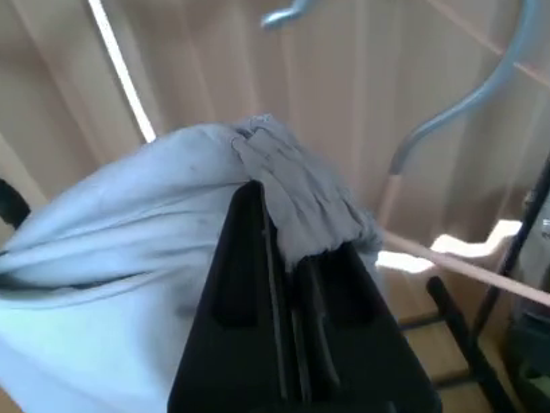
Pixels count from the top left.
The distance between the lens and the spot at (472, 244) is 51.6 inches.
In this image, the depth of the spot at (435, 324) is roughly 46.6 inches.
Of the spot at (546, 7) and the spot at (495, 205), the more distant from the viewpoint is the spot at (495, 205).
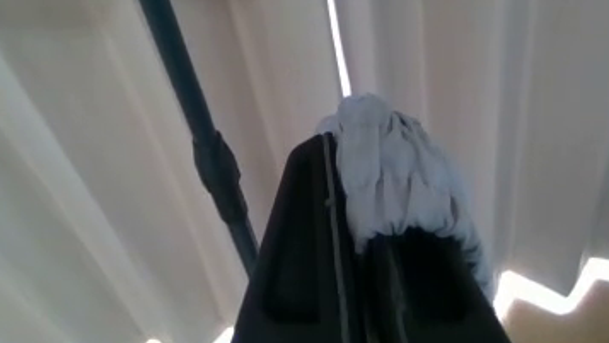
The distance between the lens and the spot at (50, 272) is 39.4 inches.
In this image, the depth of the spot at (166, 302) is roughly 42.2 inches.
Of the spot at (401, 7) and the spot at (434, 236), the more distant from the viewpoint is the spot at (401, 7).
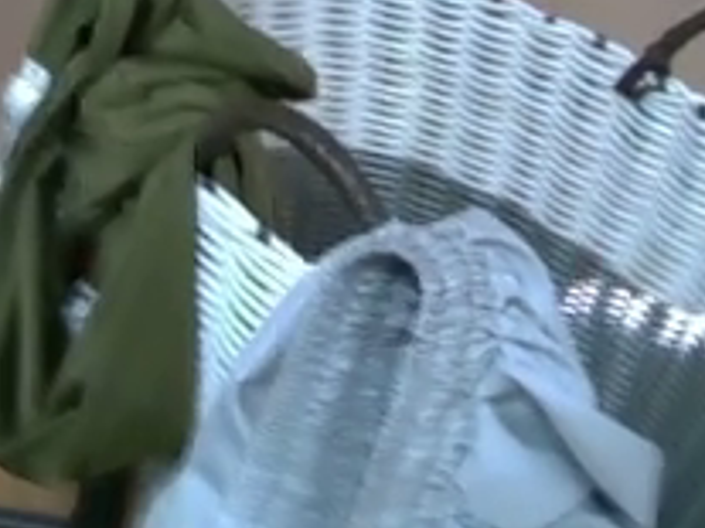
The distance between the lens and the spot at (93, 342) is 18.7 inches.
In this image, the depth of the spot at (396, 90) is roughly 29.0 inches.
Of the spot at (618, 80) and the spot at (100, 161), the more distant from the viewpoint is the spot at (618, 80).
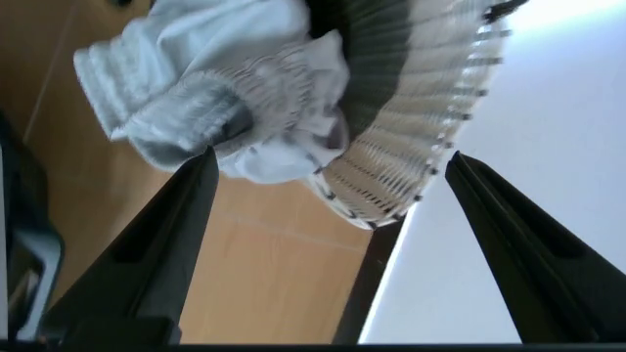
The distance between the lens and the spot at (39, 28) is 19.1 inches.
In this image, the depth of the spot at (473, 265) is roughly 27.5 inches.
Of the spot at (55, 38) and the spot at (83, 242), the more distant from the viewpoint is the spot at (83, 242).
